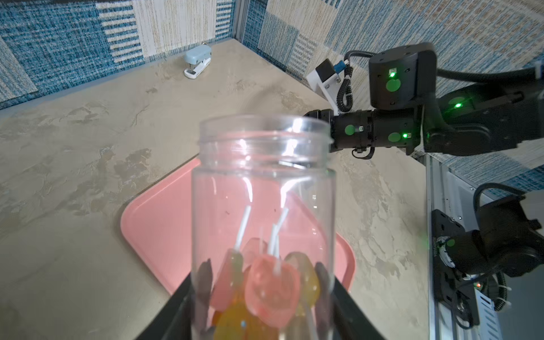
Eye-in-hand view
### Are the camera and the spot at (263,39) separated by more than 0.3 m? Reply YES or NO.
YES.

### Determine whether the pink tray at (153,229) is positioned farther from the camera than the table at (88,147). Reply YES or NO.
NO.

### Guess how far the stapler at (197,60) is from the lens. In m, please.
0.445 m.

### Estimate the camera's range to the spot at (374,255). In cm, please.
33.1 cm.

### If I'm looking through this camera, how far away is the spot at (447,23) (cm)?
40.0 cm.

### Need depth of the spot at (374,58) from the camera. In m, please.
0.244 m.

